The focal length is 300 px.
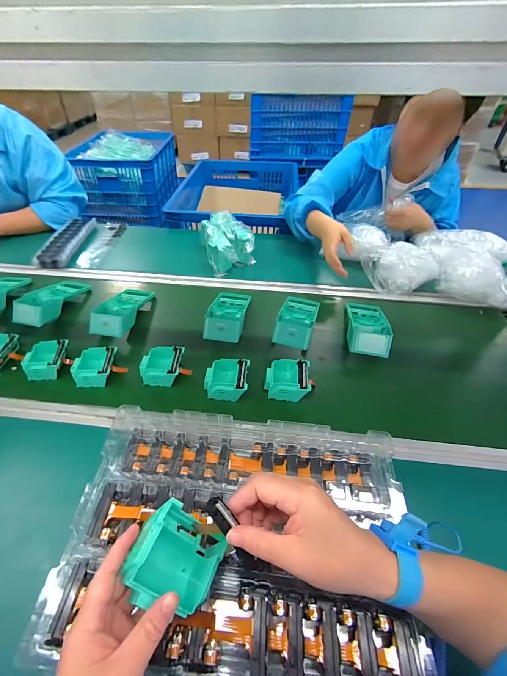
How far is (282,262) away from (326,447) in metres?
0.770

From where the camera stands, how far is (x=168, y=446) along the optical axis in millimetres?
421

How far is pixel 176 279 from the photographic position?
0.856m

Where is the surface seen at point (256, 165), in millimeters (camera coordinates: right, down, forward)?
(3, -898, 1683)

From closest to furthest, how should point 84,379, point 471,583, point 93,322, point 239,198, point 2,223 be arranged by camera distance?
point 471,583
point 84,379
point 93,322
point 2,223
point 239,198

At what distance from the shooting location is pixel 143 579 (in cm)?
24.5

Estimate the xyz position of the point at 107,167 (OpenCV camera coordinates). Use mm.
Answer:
(-792, -905, 1661)

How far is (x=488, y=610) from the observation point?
0.765 ft

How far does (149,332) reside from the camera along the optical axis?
70.3 cm

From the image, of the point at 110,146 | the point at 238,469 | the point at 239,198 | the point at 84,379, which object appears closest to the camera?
the point at 238,469

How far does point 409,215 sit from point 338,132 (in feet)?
2.927

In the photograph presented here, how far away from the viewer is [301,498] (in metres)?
0.226

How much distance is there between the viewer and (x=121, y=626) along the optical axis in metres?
0.226

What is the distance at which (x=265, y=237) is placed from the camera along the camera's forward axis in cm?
109.3

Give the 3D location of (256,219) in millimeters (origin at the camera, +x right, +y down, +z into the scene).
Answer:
(4, -409, 1108)

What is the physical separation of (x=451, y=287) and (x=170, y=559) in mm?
905

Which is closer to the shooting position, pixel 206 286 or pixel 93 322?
pixel 93 322

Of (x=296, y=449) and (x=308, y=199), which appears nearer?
(x=296, y=449)

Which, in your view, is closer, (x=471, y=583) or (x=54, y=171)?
(x=471, y=583)

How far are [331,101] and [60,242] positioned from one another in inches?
56.70

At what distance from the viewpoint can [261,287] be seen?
0.843 meters

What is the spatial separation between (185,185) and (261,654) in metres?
1.450

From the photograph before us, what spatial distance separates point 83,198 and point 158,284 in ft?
1.927
